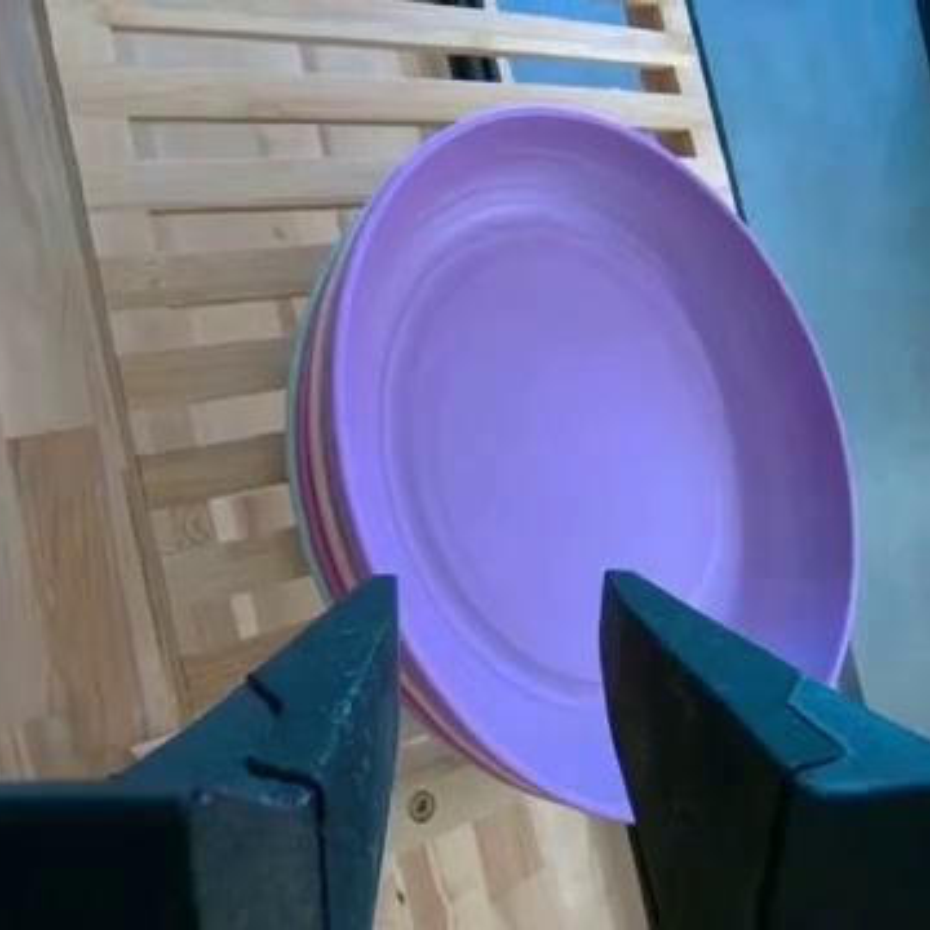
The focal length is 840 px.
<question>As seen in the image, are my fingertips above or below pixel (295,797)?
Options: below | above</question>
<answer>above</answer>
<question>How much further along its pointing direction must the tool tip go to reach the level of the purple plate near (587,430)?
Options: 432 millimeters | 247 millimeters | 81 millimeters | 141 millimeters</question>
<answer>141 millimeters</answer>
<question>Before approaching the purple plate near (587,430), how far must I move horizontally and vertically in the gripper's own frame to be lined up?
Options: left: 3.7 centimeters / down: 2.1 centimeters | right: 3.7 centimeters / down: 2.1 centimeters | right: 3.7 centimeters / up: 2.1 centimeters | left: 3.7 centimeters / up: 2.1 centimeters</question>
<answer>right: 3.7 centimeters / down: 2.1 centimeters</answer>
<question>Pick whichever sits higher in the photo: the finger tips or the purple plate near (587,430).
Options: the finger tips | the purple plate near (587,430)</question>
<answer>the purple plate near (587,430)</answer>
